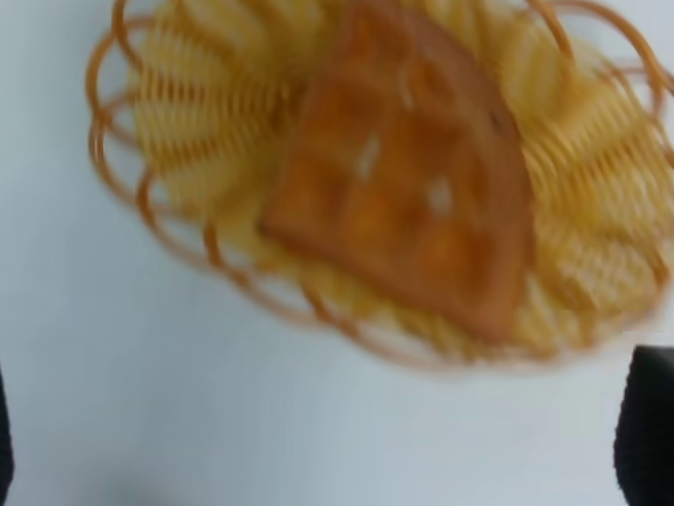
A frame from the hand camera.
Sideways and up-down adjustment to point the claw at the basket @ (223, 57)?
left 0.026 metres and up 0.013 metres
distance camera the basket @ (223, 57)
0.278 metres
